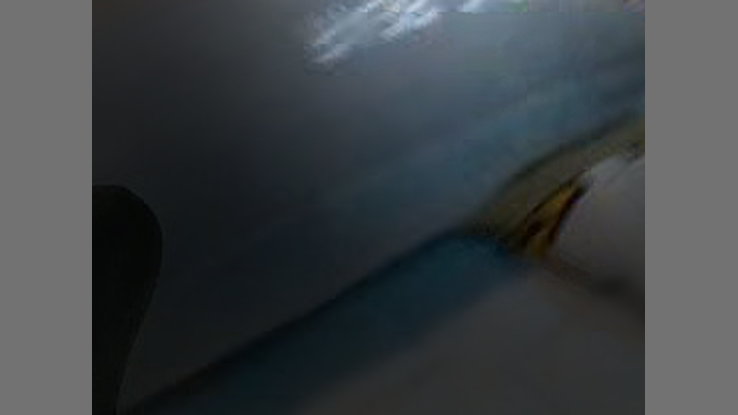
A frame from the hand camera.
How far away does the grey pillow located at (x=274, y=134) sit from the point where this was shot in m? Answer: Approx. 0.316 m
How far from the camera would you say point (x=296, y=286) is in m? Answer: Approx. 0.344 m
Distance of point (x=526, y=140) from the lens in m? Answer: Approx. 0.379 m
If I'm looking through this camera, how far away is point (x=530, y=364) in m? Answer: Approx. 0.377 m
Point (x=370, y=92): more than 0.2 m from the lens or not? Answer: Yes
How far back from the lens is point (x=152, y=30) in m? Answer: Approx. 0.329 m
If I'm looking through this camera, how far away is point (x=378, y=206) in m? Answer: Approx. 0.349 m
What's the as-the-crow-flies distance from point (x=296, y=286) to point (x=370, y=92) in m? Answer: Approx. 0.086 m
